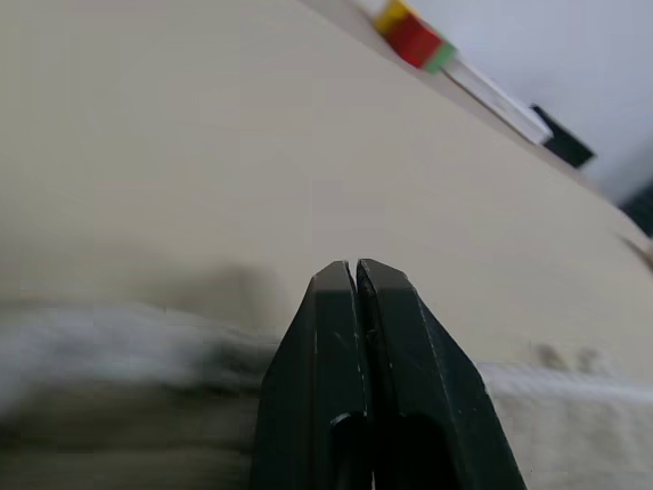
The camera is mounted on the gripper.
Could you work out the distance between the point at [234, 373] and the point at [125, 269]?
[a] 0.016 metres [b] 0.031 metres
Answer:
b
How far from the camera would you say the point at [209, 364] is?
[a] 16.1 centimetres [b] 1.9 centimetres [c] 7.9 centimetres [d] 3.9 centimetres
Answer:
c
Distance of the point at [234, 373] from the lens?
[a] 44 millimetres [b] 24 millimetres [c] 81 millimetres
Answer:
c
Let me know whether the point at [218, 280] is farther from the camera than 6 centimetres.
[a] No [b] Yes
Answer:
b
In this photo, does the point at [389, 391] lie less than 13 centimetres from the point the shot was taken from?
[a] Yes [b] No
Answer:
a
